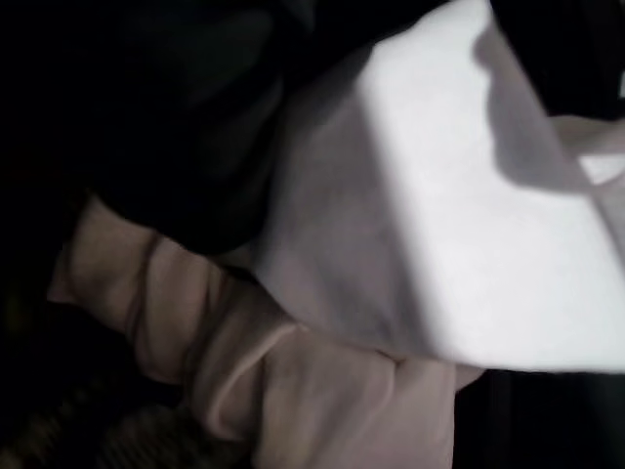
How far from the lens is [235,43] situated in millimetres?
54

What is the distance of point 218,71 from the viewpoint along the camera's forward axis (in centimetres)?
6.0

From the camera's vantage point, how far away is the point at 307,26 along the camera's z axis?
0.06 m
